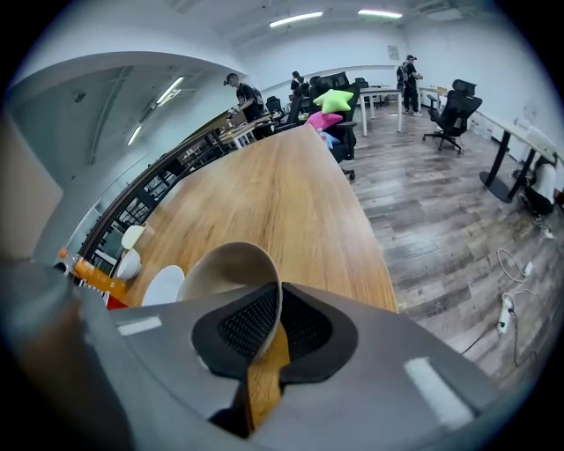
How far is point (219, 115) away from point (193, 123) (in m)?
1.236

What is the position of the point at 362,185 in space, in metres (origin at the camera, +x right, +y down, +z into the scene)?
(0.856, -0.379, 1.240)

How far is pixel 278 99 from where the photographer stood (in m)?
3.772

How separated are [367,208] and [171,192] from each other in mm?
1561

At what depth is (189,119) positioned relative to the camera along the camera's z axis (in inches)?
160.22

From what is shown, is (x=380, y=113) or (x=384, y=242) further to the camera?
(x=380, y=113)

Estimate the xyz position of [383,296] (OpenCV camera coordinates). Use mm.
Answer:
(94, 68, 94)

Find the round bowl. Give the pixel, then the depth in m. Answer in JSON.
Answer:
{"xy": [219, 264], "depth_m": 0.132}

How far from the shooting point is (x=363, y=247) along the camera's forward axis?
13.1 cm

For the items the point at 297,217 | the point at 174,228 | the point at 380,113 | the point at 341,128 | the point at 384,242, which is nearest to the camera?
the point at 297,217

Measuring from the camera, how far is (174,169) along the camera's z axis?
2158 millimetres

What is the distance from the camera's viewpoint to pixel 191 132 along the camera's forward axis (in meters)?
4.617

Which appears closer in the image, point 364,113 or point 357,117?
point 364,113

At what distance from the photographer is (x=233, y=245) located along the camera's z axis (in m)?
0.128

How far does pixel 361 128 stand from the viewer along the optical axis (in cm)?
227.6

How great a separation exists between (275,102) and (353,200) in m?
5.552

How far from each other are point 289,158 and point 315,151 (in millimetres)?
72

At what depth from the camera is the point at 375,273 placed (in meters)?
0.110
